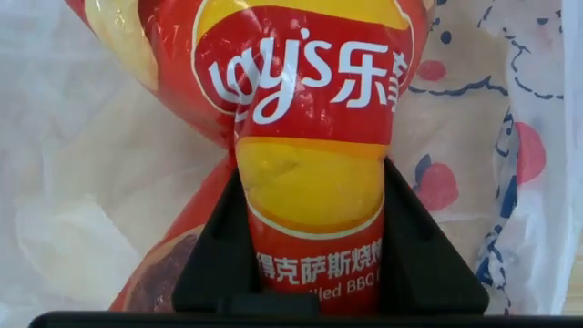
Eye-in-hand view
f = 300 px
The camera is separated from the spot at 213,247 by 78 millimeters.
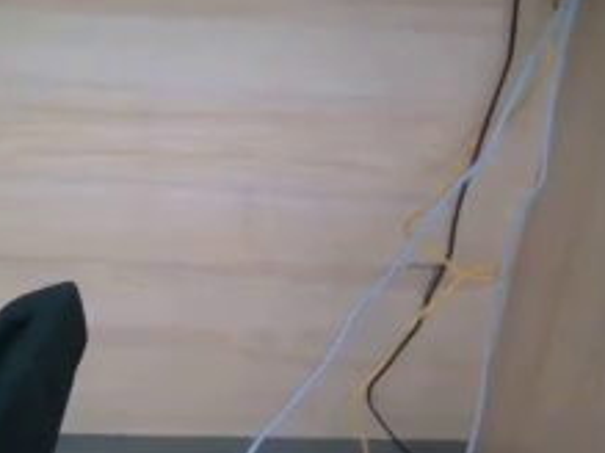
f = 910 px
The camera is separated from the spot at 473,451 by 1169 millimeters.
